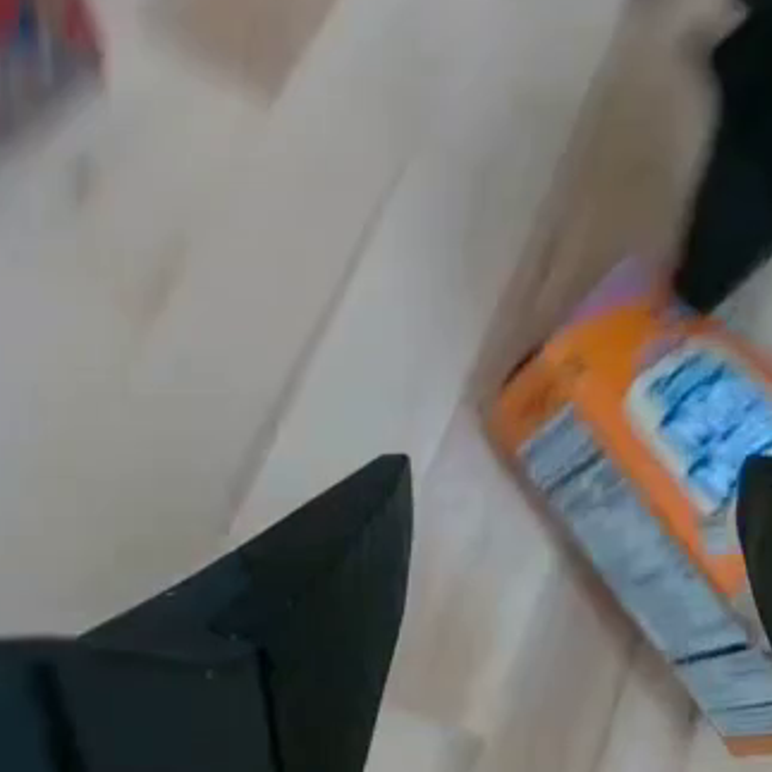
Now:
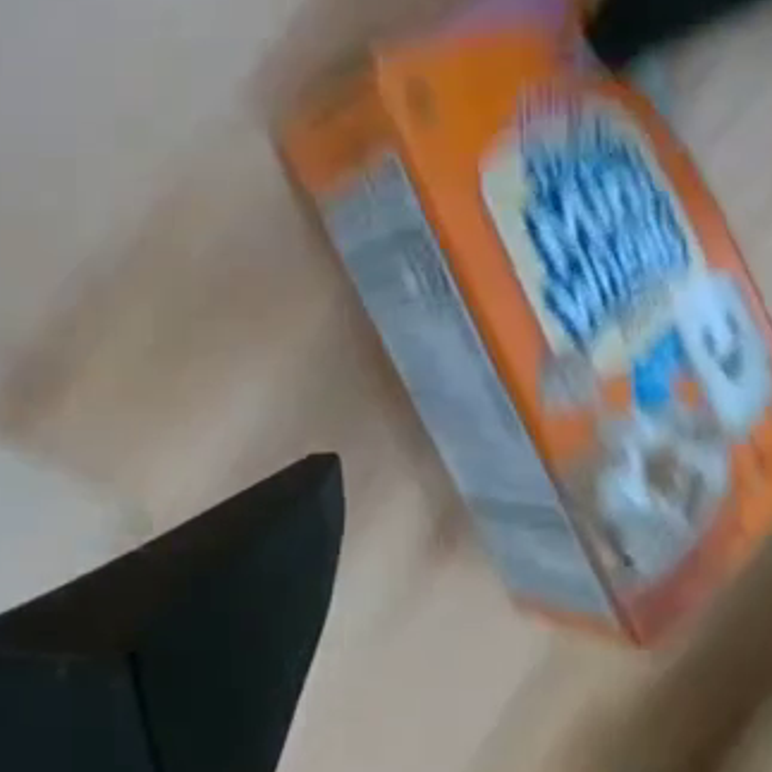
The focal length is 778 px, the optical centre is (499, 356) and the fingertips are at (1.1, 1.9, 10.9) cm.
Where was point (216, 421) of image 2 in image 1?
[492, 652]
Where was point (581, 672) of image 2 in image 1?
out of view
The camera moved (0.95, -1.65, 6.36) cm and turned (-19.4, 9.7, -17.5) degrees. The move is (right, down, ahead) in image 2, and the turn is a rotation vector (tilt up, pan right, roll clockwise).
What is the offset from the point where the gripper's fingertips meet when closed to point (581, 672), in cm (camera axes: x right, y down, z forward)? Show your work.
Match in image 1: out of view, so can't triangulate
Depth: about 22.3 cm
Right of the camera = (x - centre x) * depth / focal length = (581 - 499) * 22.3 / 778 = 2.4 cm
Down from the camera = (y - centre y) * depth / focal length = (672 - 356) * 22.3 / 778 = 9.1 cm
From the fingertips = (right, down, depth) - fingertips = (2.4, 9.1, 22.3) - (1.1, 1.9, 10.9) = (1.3, 7.2, 11.4) cm
Between the fingers? no
